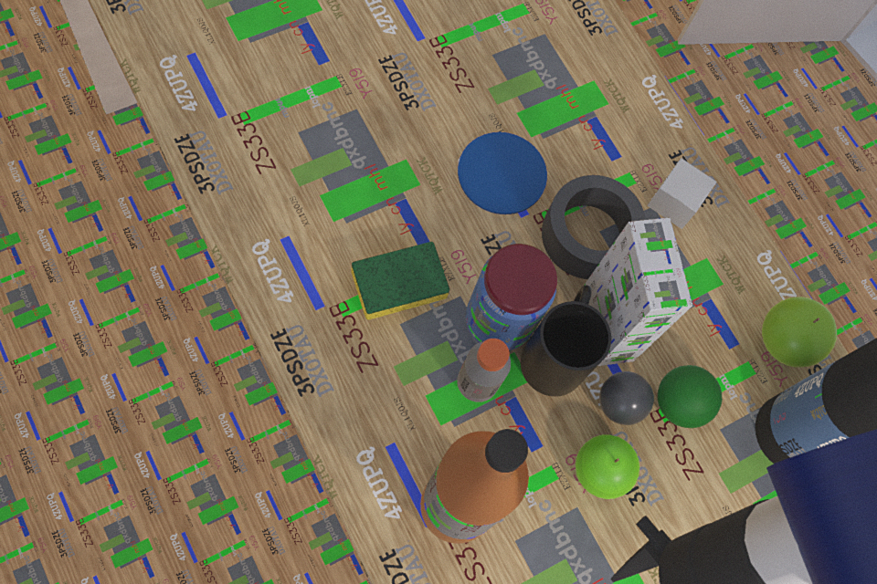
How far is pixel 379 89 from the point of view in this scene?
117.6 centimetres

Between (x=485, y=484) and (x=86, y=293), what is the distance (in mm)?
1410

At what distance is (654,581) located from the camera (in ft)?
3.329

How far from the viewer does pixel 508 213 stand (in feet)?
3.731

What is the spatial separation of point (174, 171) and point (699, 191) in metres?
0.589

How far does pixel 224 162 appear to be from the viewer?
3.682ft

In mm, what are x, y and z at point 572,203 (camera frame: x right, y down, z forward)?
(152, -101, 1132)

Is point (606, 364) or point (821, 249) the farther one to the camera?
point (821, 249)

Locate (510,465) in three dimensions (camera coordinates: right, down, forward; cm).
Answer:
(5.3, 12.8, 73.4)

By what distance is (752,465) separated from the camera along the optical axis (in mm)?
1068

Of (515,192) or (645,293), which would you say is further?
(515,192)

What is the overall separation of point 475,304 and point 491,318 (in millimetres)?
31

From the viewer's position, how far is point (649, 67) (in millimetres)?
1229

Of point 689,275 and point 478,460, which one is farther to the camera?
point 689,275

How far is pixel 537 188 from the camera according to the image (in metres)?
1.150

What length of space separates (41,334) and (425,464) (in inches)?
47.14

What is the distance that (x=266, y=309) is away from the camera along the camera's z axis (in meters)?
1.069
